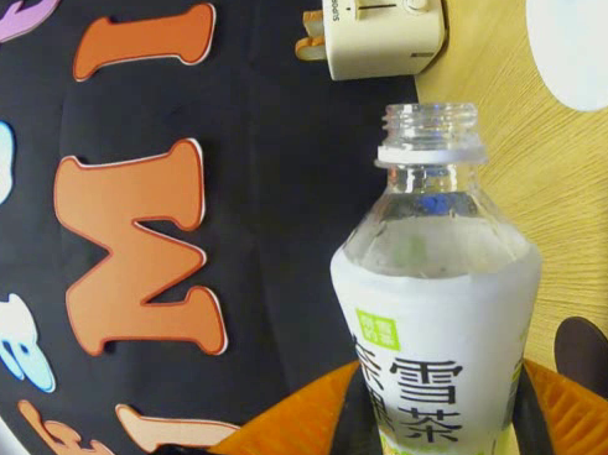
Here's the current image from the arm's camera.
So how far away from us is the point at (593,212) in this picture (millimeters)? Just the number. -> 204
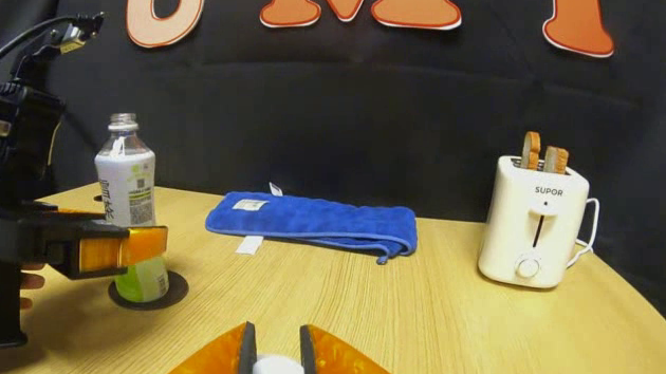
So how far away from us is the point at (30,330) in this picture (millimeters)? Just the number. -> 214
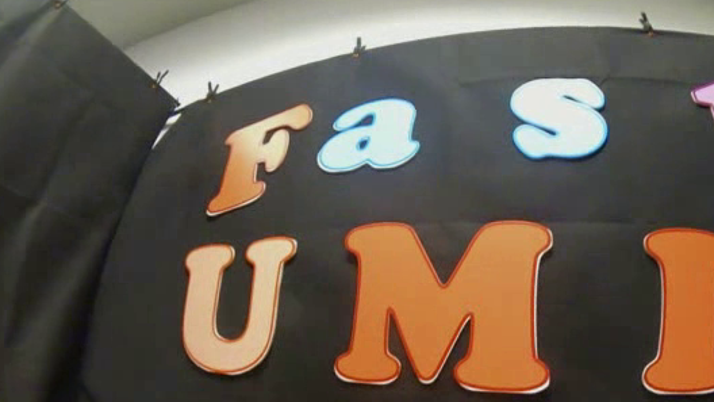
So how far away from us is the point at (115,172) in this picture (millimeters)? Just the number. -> 1131
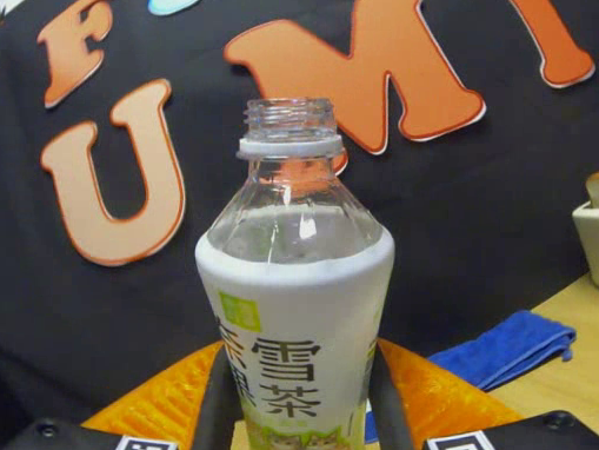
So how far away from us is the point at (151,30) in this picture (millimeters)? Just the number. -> 554
